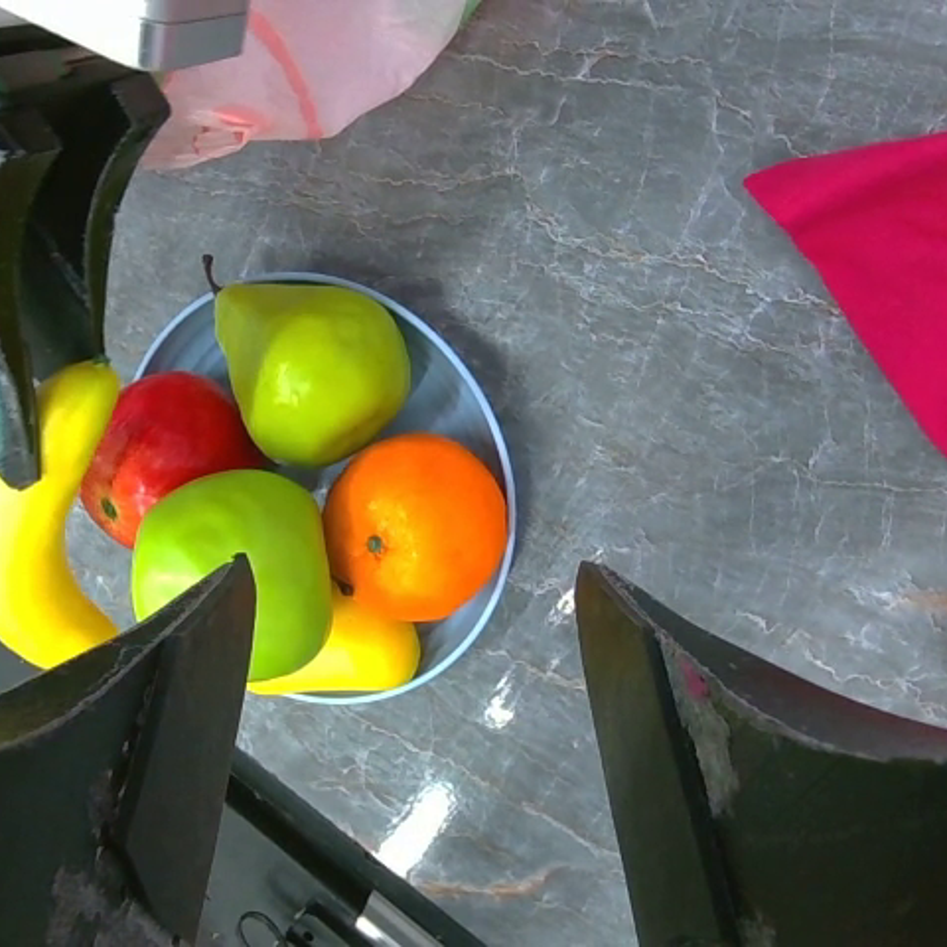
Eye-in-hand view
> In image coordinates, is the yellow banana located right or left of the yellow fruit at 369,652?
left
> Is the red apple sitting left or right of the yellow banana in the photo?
right
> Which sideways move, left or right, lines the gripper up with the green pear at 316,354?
left
